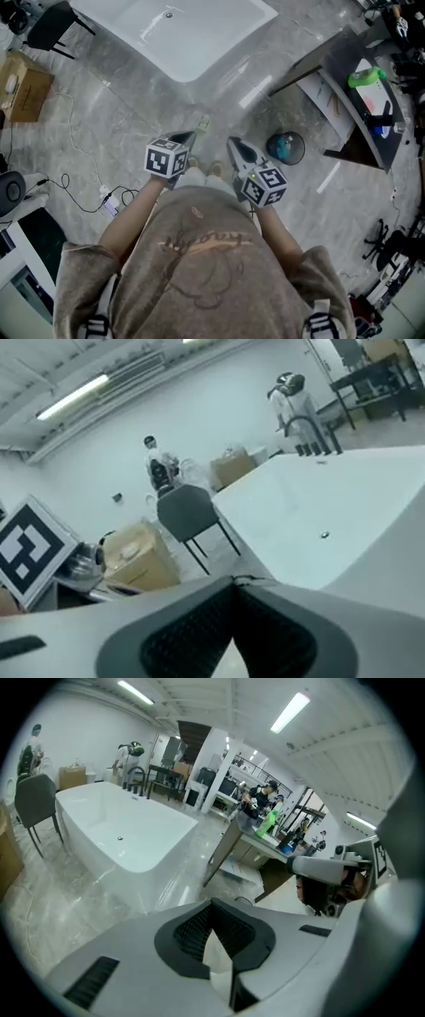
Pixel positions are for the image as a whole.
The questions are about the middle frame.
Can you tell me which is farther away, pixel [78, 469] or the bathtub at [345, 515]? pixel [78, 469]
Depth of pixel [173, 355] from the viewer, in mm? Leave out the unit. 3452
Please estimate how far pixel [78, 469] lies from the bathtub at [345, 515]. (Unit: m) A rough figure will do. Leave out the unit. 4.45
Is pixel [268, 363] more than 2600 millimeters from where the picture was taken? Yes.
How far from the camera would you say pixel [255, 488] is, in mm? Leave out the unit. 1738
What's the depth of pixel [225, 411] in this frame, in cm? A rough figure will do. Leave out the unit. 395
